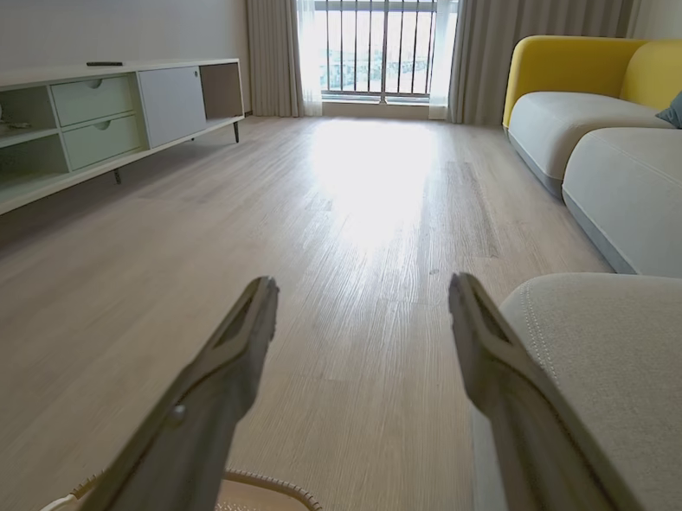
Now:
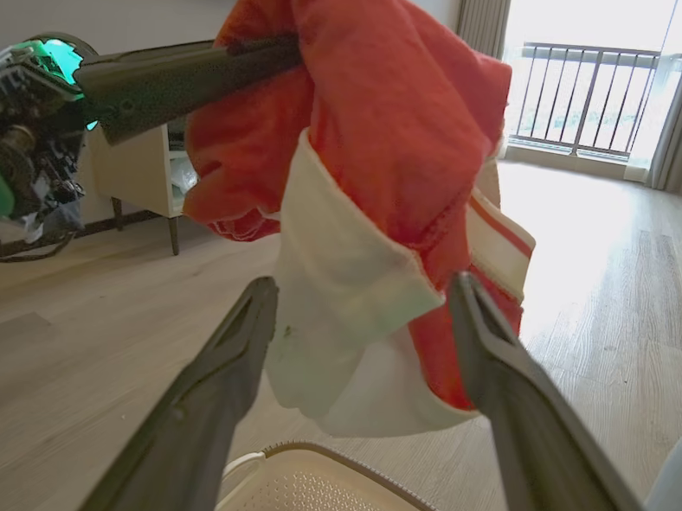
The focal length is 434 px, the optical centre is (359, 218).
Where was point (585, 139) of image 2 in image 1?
[390, 86]
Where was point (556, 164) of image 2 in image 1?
[369, 114]
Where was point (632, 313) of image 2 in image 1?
[448, 235]
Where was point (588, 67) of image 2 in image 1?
[378, 15]
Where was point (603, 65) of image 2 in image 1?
[391, 12]
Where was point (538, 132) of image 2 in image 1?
[347, 85]
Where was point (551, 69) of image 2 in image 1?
[345, 21]
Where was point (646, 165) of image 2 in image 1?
[444, 103]
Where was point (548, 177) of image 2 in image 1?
[365, 127]
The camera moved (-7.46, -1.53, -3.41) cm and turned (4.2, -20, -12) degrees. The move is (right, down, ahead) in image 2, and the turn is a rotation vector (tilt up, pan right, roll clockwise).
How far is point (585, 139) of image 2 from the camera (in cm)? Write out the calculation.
Match in image 1: (390, 86)
Lens distortion: small
Corrected for the turn = (390, 86) rotated by (-4.2, 20, 12) degrees = (577, 135)
Disparity in x = 577 - 585 = -8 px, too small to triangulate
Depth ~ 337.8 cm
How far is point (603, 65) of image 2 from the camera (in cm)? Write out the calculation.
Match in image 1: (391, 12)
Lens distortion: small
Corrected for the turn = (391, 12) rotated by (-4.2, 20, 12) degrees = (594, 58)
Disparity in x = 594 - 603 = -9 px, too small to triangulate
Depth ~ 318.8 cm
